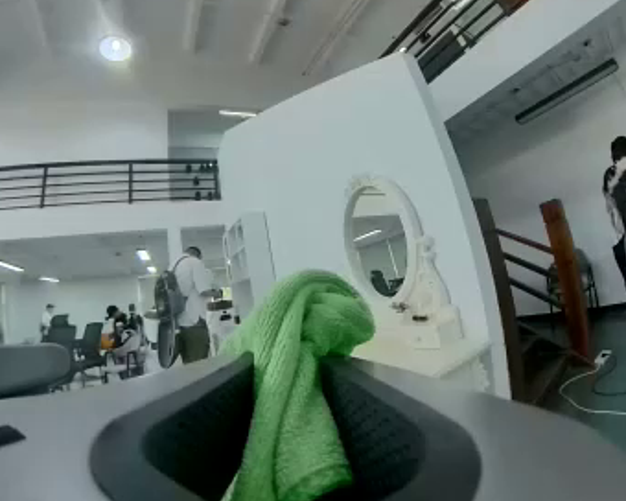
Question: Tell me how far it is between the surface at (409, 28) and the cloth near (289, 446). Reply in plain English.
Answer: They're about 4.24m apart.

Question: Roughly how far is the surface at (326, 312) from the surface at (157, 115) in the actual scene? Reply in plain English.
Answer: Straight line: 5.95m.

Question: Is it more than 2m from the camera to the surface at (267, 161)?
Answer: yes

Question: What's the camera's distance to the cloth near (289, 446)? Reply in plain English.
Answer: Roughly 0.09m.

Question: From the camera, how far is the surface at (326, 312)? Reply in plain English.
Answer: The surface at (326, 312) sits about 0.11m away.

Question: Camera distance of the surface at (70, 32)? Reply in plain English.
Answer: Depth: 3.01m.

